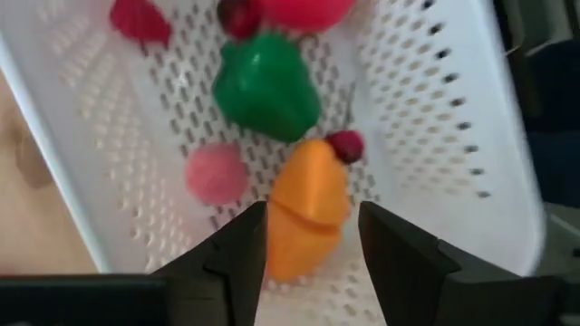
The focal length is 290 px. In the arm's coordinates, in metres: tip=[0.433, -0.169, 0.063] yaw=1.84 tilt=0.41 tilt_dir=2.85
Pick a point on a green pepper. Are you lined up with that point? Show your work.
Green pepper: at (265, 91)
Where the gripper would land: (300, 206)
Offset right in the picture ≈ -0.017 m
Offset up in the picture ≈ 0.052 m
Picture right, in the arm's axes = (cos(yaw), sin(yaw)) = (cos(1.84), sin(1.84)) = (-0.266, 0.964)
Picture up, in the arm's axes = (-sin(yaw), cos(yaw)) = (-0.964, -0.266)
Move = offset right × picture right + offset up × picture up = -0.017 × (-0.266, 0.964) + 0.052 × (-0.964, -0.266) = (-0.046, -0.030) m
Goal = tip + move = (0.433, -0.169) + (-0.046, -0.030) = (0.387, -0.199) m
Distance to move = √((-0.046)² + (-0.030)²) = 0.055 m
Lined up (within 0.02 m)? 0.055 ≥ 0.02, so no
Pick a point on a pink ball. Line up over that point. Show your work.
Pink ball: at (216, 176)
Where the gripper would land: (300, 206)
Offset right in the picture ≈ -0.038 m
Offset up in the picture ≈ 0.015 m
Picture right, in the arm's axes = (cos(yaw), sin(yaw)) = (cos(1.84), sin(1.84)) = (-0.266, 0.964)
Picture up, in the arm's axes = (-sin(yaw), cos(yaw)) = (-0.964, -0.266)
Move = offset right × picture right + offset up × picture up = -0.038 × (-0.266, 0.964) + 0.015 × (-0.964, -0.266) = (-0.004, -0.041) m
Goal = tip + move = (0.433, -0.169) + (-0.004, -0.041) = (0.429, -0.210) m
Distance to move = √((-0.004)² + (-0.041)²) = 0.041 m
Lined up to begin with (within 0.02 m)? 0.041 ≥ 0.02, so no
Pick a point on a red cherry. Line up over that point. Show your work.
Red cherry: at (347, 143)
Where the gripper would land: (300, 206)
Offset right in the picture ≈ 0.034 m
Offset up in the picture ≈ 0.031 m
Picture right, in the arm's axes = (cos(yaw), sin(yaw)) = (cos(1.84), sin(1.84)) = (-0.266, 0.964)
Picture up, in the arm's axes = (-sin(yaw), cos(yaw)) = (-0.964, -0.266)
Move = offset right × picture right + offset up × picture up = 0.034 × (-0.266, 0.964) + 0.031 × (-0.964, -0.266) = (-0.039, 0.025) m
Goal = tip + move = (0.433, -0.169) + (-0.039, 0.025) = (0.394, -0.144) m
Distance to move = √((-0.039)² + 0.025²) = 0.046 m
Lined up to begin with (within 0.02 m)? 0.046 ≥ 0.02, so no
